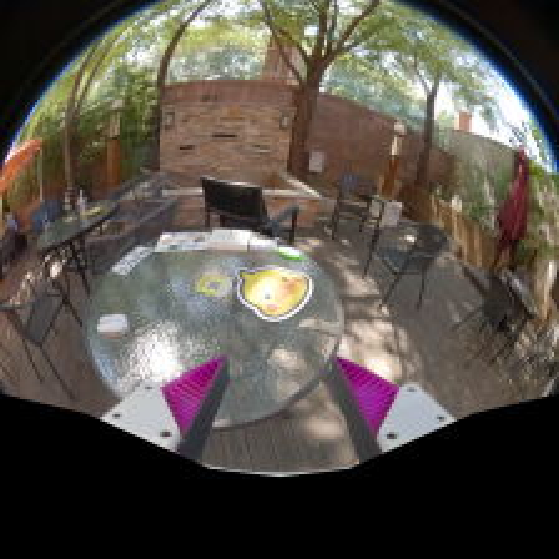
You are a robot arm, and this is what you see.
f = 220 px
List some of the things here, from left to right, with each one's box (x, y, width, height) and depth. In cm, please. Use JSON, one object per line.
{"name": "black metal chair", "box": [85, 197, 92, 78], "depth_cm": 92.6}
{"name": "black metal chair", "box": [110, 172, 55, 55], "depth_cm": 200.1}
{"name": "black metal chair", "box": [202, 177, 97, 68], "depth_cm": 127.2}
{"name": "white box", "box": [207, 227, 45, 25], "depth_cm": 79.9}
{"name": "yellow cartoon face mat", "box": [237, 267, 75, 55], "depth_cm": 63.0}
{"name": "green plastic object", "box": [277, 247, 25, 13], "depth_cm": 80.8}
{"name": "black metal chair", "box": [332, 172, 50, 68], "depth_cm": 266.8}
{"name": "black metal chair", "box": [364, 222, 83, 87], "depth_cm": 162.6}

